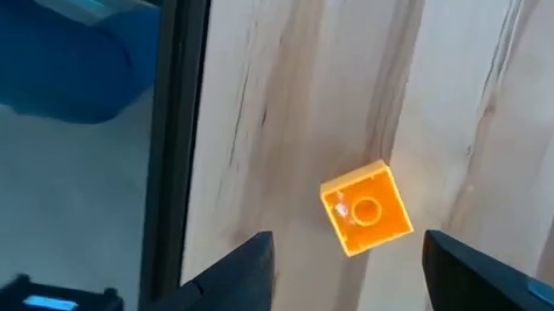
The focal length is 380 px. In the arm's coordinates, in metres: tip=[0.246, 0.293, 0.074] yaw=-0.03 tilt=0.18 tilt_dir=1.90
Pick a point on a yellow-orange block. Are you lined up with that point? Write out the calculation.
Yellow-orange block: at (360, 197)
Spot straight below the gripper: (349, 200)
Offset right in the picture ≈ 0.005 m
Offset up in the picture ≈ 0.002 m
Picture right, in the arm's axes = (cos(yaw), sin(yaw)) = (cos(-0.03), sin(-0.03)) = (1.000, -0.030)
Picture up, in the arm's axes = (-sin(yaw), cos(yaw)) = (0.030, 1.000)
Move = offset right × picture right + offset up × picture up = 0.005 × (1.000, -0.030) + 0.002 × (0.030, 1.000) = (0.005, 0.002) m
Target = tip + move = (0.246, 0.293) + (0.005, 0.002) = (0.251, 0.295) m
Length of the move = √(0.005² + 0.002²) = 0.005 m
Lined up (within 0.02 m)? 0.005 < 0.02, so yes
